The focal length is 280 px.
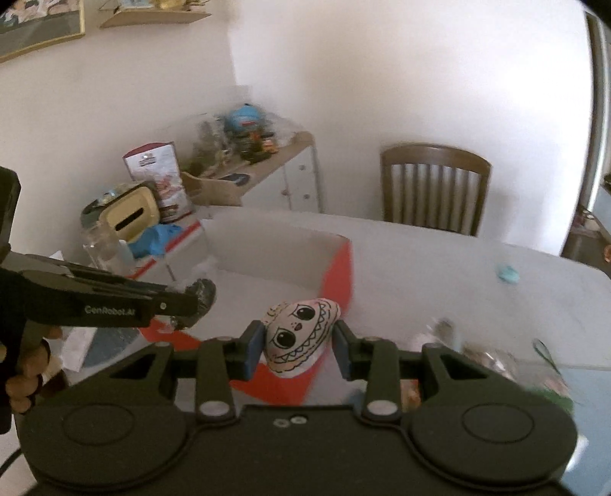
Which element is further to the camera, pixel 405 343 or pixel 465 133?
pixel 465 133

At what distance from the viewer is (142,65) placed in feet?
2.214

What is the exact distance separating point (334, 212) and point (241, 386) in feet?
3.812

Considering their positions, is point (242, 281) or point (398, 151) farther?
point (398, 151)

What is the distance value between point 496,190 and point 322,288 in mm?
1103

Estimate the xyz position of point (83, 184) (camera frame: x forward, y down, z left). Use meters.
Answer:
(0.623, -0.221, 0.627)

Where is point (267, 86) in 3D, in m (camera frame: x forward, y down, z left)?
(1.103, -0.788, 0.150)

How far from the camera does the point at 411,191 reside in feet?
3.569

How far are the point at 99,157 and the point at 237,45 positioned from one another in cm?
83.1

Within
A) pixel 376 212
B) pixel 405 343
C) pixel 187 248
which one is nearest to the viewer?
pixel 405 343

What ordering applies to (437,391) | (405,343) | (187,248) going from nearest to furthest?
(437,391)
(405,343)
(187,248)

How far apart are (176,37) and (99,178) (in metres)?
0.620

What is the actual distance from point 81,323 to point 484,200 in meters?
1.196

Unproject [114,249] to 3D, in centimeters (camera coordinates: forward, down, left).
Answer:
(40.4, -1.9, 31.3)

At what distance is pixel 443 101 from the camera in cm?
87.1

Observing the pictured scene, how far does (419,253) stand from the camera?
1.618 feet

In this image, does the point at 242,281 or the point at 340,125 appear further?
the point at 340,125

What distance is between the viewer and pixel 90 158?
0.622 metres

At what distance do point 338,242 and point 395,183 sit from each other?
0.841 metres

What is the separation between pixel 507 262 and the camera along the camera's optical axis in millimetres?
432

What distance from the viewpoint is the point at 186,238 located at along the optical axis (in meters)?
0.452

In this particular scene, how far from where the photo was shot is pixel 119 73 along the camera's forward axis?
612mm

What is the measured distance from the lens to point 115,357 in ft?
1.227
